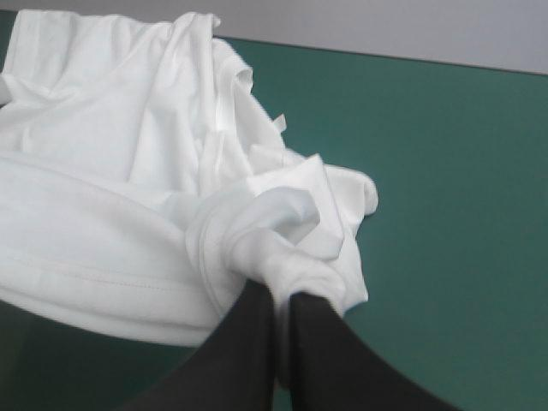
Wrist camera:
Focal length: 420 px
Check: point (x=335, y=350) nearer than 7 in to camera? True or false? True
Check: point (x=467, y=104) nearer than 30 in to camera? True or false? True
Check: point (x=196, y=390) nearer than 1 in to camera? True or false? False
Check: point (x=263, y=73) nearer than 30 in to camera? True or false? True
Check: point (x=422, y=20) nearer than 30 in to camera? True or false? True
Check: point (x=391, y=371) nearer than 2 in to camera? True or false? False
